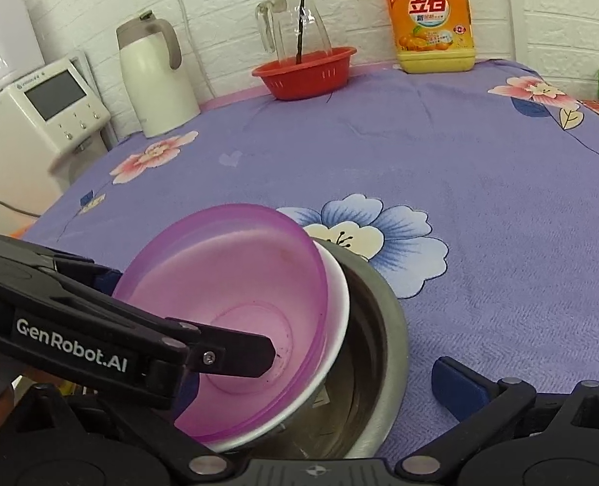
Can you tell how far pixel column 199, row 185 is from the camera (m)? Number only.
0.379
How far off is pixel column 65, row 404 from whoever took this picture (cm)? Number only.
6.8
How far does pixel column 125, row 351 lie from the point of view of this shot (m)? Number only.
0.083
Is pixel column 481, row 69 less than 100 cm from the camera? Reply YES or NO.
YES
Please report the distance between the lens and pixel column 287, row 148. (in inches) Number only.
15.7
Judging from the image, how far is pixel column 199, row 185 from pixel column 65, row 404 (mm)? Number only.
331
